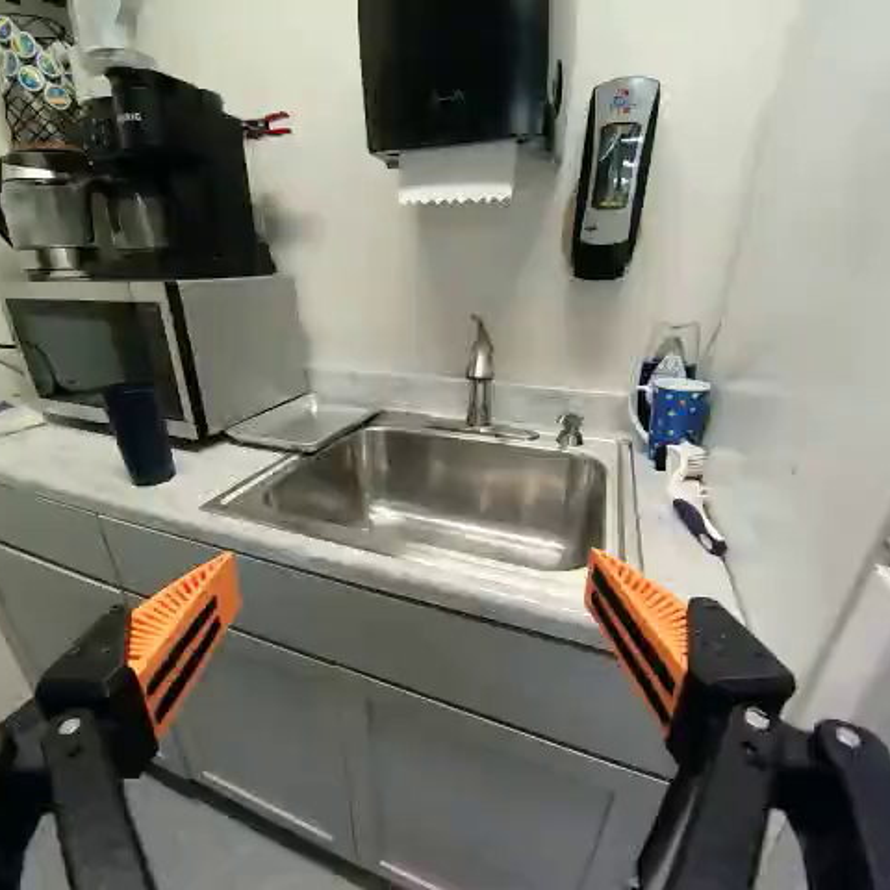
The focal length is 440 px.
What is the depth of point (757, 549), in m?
0.44
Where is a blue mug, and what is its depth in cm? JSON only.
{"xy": [677, 397], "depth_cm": 72.3}
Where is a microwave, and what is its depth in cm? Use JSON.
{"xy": [219, 347], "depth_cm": 86.7}
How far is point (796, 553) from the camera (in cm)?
36.2
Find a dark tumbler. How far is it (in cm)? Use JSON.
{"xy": [134, 408], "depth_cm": 67.6}
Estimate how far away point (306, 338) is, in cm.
112.1
